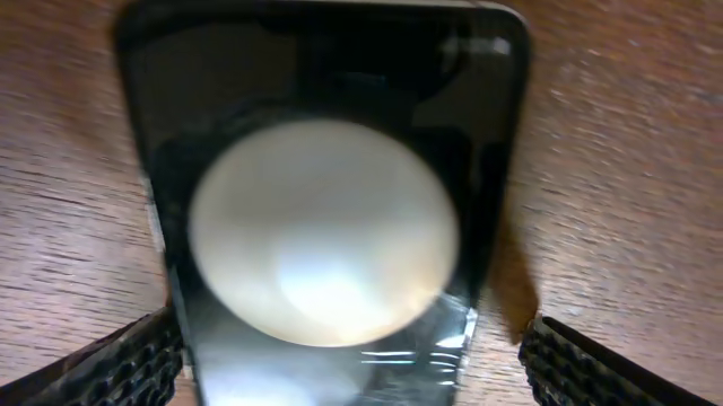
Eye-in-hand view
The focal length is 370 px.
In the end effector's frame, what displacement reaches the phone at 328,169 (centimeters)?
Left by 0.6 cm; up by 4.6 cm; back by 0.2 cm.
